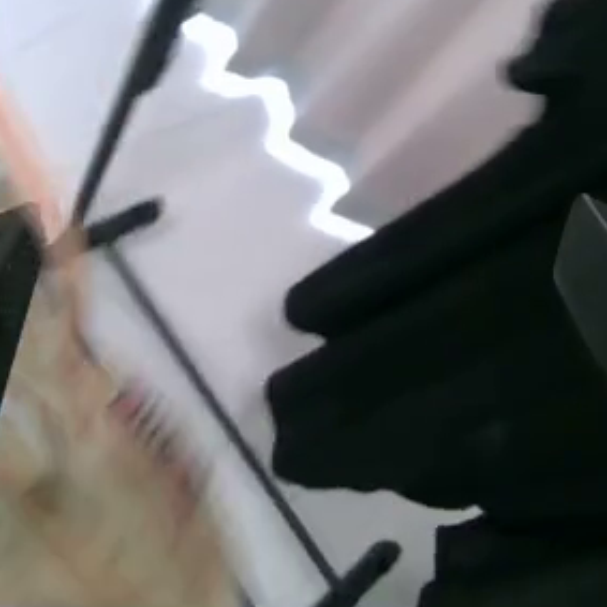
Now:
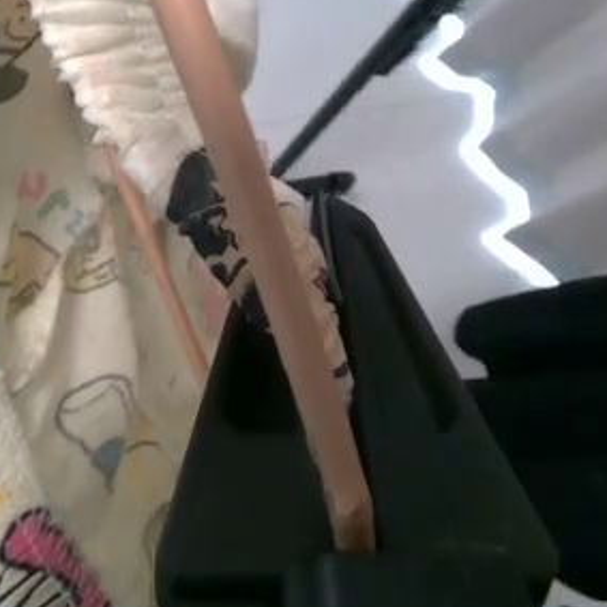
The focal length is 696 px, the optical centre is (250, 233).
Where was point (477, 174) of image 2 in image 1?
[288, 163]
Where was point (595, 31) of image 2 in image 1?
[346, 9]
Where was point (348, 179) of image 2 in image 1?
[156, 203]
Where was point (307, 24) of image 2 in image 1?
[85, 63]
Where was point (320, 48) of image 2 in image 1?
[104, 83]
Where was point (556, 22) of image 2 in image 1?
[312, 9]
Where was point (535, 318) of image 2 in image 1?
[354, 275]
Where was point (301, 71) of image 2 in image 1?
[91, 110]
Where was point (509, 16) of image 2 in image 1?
[270, 13]
